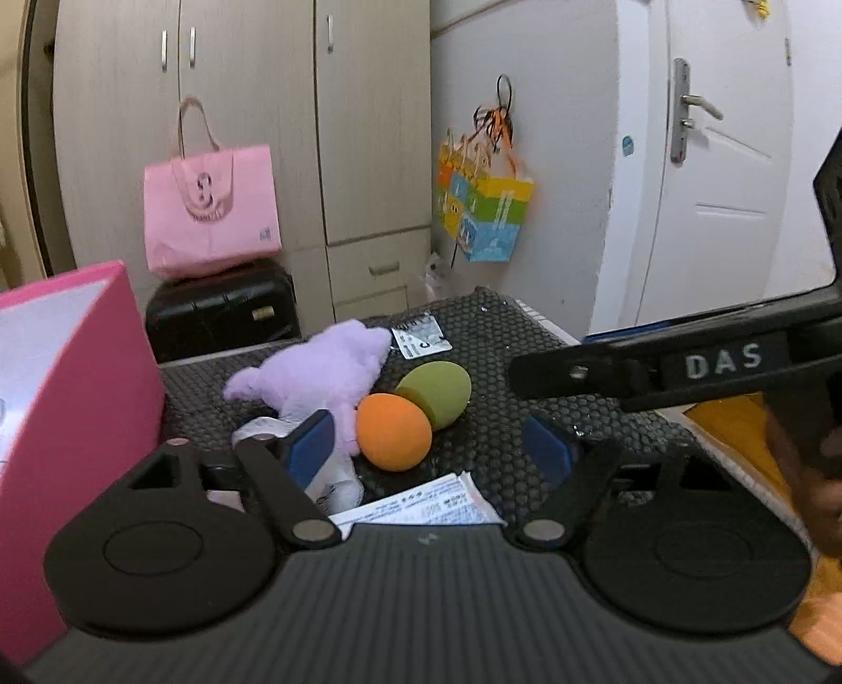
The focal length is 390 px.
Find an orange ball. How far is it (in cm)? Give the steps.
Pixel: (393, 431)
Endpoints: (394, 395), (394, 471)
Apparent size = 471 − 395 = 76 px
Actual size ≈ 4.2 cm
Distance from the camera = focal length × actual size / apparent size = 390 × 4.2 / 76 = 21.6 cm
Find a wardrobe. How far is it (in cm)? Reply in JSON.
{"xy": [326, 81], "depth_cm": 85.3}
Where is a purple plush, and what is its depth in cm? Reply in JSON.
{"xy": [329, 371], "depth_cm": 24.0}
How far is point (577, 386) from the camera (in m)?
0.135
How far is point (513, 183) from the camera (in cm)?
74.4
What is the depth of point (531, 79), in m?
0.688
